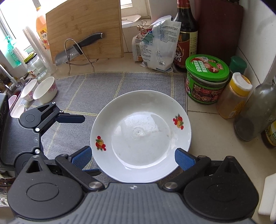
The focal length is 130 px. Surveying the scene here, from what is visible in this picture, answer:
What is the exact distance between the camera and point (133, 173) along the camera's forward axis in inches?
7.67

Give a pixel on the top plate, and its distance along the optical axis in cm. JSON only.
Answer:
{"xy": [140, 136], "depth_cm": 24.2}

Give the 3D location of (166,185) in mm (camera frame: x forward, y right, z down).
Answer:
(55, 16, 33)

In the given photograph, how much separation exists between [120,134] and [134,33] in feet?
1.128

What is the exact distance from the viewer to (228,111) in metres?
0.219

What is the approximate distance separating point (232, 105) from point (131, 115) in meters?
0.217

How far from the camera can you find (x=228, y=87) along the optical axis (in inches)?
7.84

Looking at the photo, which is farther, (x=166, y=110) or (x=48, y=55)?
(x=48, y=55)

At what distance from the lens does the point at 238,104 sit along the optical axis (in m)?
0.190

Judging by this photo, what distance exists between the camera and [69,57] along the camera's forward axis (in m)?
0.402

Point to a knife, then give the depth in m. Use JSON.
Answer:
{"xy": [77, 48], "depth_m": 0.354}

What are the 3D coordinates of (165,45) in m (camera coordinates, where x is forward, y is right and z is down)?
(0.275, 0.079, -0.181)

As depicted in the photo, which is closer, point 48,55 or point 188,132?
point 188,132

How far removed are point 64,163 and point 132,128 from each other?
0.608 ft

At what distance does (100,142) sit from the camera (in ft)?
0.769

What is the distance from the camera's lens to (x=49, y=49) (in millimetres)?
470

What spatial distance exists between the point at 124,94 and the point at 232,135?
0.829 feet

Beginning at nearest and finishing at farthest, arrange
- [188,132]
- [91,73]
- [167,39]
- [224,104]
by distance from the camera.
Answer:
[188,132], [224,104], [167,39], [91,73]

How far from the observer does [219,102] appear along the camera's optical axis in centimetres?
24.3

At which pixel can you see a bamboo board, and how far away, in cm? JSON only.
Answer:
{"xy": [84, 27], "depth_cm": 31.3}
